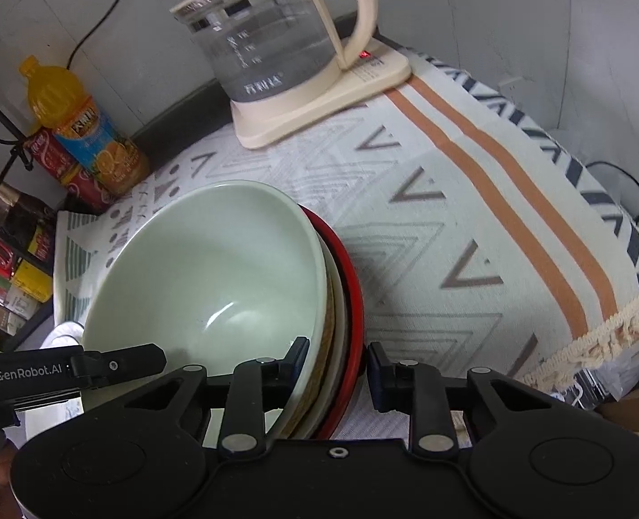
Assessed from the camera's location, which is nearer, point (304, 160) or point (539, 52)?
point (304, 160)

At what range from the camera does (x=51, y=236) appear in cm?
38.4

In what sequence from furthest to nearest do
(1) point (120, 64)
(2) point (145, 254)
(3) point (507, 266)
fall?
(1) point (120, 64) → (3) point (507, 266) → (2) point (145, 254)

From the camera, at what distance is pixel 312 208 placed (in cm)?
29.2

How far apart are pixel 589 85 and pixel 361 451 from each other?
98.3cm

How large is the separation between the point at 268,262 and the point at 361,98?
0.822 feet

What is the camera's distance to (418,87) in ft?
1.094

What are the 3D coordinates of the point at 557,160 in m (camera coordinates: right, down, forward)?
(0.201, -0.086, 0.222)

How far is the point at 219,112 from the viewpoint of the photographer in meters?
0.450

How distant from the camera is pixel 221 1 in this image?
23.4cm

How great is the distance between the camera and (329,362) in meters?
0.113

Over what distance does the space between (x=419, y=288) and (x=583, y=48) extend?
0.844 metres

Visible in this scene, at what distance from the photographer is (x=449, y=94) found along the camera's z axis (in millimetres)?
312

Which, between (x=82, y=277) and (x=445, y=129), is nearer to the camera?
(x=445, y=129)

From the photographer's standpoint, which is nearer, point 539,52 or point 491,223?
point 491,223

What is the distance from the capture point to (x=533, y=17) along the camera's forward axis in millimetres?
477

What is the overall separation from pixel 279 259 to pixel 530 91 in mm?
848

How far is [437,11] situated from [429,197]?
1.516 feet

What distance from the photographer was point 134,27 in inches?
13.24

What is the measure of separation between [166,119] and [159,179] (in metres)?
0.113

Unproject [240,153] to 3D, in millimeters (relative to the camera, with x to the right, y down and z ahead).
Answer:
(-95, -126, 377)

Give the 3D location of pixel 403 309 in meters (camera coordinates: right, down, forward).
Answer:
(0.057, 0.034, 0.219)

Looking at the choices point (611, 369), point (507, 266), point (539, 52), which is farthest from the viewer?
point (539, 52)
